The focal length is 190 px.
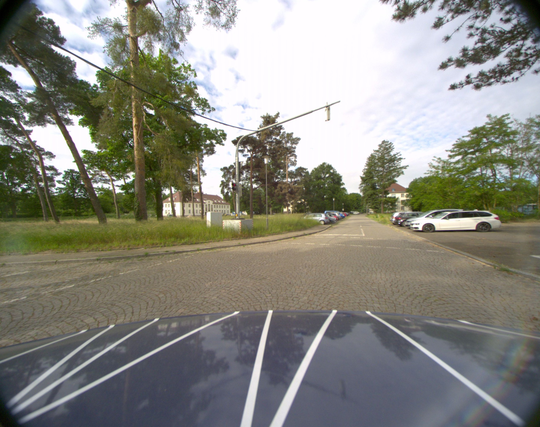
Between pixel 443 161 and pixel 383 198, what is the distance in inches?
2224

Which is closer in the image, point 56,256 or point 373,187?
point 56,256

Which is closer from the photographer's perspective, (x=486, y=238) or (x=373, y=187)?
(x=486, y=238)

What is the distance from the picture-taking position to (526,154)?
16203 millimetres

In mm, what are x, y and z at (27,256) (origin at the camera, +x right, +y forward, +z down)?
(-9686, 7535, 1612)

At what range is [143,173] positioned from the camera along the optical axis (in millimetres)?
12651

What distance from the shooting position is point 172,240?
31.3 ft

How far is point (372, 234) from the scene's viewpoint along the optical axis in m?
14.7

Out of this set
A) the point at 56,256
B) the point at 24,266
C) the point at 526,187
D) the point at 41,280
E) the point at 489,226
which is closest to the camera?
the point at 41,280

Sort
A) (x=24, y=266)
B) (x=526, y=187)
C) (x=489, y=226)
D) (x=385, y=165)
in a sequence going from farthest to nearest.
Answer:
(x=385, y=165) → (x=526, y=187) → (x=489, y=226) → (x=24, y=266)

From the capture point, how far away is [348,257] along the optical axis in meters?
7.12

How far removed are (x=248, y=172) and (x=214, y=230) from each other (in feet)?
65.0

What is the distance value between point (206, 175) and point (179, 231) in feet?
140

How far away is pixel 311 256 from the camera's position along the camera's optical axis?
750 cm

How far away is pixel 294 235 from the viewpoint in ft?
46.9

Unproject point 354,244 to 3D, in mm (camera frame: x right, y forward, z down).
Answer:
(4417, 10041, 1524)

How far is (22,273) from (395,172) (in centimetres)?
8705

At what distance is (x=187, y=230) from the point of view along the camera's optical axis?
10.9m

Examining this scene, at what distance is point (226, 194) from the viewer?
7631 centimetres

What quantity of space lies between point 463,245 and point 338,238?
5893 millimetres

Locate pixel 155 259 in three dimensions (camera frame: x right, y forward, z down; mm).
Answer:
(-4646, 7617, 1742)

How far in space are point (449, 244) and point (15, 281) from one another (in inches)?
656

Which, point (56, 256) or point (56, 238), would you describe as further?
point (56, 238)
